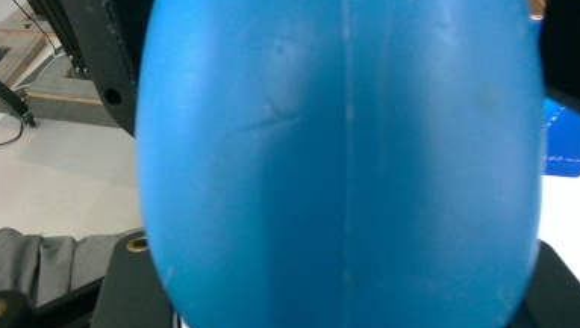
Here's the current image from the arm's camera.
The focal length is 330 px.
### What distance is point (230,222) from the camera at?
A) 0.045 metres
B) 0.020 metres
A

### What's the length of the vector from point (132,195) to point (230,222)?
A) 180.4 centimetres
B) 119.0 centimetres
B

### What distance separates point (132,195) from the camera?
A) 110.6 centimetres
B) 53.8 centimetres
A

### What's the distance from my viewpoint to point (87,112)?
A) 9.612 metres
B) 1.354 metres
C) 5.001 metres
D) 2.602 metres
B

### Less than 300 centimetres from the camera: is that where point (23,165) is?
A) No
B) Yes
B

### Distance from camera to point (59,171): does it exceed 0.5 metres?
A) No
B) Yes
B

